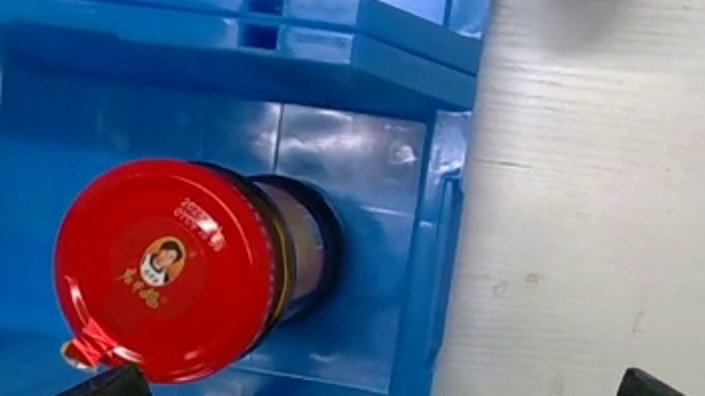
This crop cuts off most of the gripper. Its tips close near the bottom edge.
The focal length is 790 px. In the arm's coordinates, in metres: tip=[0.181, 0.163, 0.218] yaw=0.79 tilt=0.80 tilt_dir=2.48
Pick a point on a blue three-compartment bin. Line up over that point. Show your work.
Blue three-compartment bin: pixel (443, 239)
Spot straight below the gripper: (449, 302)
Gap right in the image: about -0.001 m
Gap up in the image: about 0.025 m
Image right, in the arm's axes = (cos(yaw), sin(yaw)) = (cos(0.79), sin(0.79)) = (0.704, 0.710)
Image up, in the arm's axes = (-sin(yaw), cos(yaw)) = (-0.710, 0.704)
Move = gap right * image right + gap up * image up = -0.001 * (0.704, 0.710) + 0.025 * (-0.710, 0.704) = (-0.018, 0.017) m
Target = tip + move = (0.181, 0.163) + (-0.018, 0.017) = (0.163, 0.180) m
Length of the move = sqrt((-0.018)^2 + 0.017^2) = 0.025 m
Lined up already (within 0.02 m)? 0.025 >= 0.02, so no
